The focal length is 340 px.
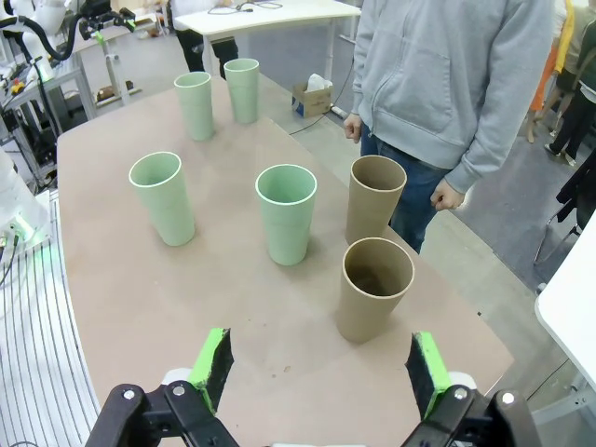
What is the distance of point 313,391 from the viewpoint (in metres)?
0.43

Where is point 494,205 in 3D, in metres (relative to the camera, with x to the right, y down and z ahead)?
(1.176, -0.157, 1.722)

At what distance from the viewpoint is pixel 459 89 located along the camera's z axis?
614 millimetres

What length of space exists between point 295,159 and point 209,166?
0.21 m

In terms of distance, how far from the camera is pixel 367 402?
0.40m

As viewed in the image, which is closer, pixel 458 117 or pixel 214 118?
pixel 458 117

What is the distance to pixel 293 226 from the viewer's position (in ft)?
1.62

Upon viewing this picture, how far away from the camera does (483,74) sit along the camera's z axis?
1.883ft

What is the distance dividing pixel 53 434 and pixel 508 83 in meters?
1.21

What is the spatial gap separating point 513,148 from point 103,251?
2474 millimetres

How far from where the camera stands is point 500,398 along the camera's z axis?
0.249ft

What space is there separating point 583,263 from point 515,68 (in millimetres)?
415

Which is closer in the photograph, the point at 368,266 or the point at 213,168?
the point at 368,266

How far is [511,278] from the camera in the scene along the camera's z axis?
1422mm

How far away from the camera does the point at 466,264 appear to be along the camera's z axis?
1520 millimetres

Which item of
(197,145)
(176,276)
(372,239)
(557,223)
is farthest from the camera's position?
(557,223)

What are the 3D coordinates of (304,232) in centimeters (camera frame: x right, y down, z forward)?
(2.1, 0.0, 52.0)

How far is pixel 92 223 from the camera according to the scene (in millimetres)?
716

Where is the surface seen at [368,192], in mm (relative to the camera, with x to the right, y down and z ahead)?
(113, -59, 490)

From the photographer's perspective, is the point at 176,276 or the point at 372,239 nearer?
the point at 372,239

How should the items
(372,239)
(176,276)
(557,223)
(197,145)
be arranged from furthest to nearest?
(557,223), (197,145), (176,276), (372,239)

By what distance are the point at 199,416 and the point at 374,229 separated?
50.8 cm

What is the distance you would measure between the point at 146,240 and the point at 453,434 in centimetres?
67.6
